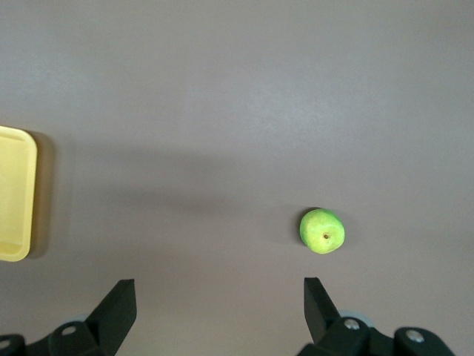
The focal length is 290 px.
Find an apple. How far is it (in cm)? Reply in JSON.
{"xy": [322, 231], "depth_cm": 51.2}
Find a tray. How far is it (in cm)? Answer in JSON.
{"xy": [15, 194], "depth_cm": 56.6}
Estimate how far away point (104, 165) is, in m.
0.560
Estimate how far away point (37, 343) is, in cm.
10.6
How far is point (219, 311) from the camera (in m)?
0.610
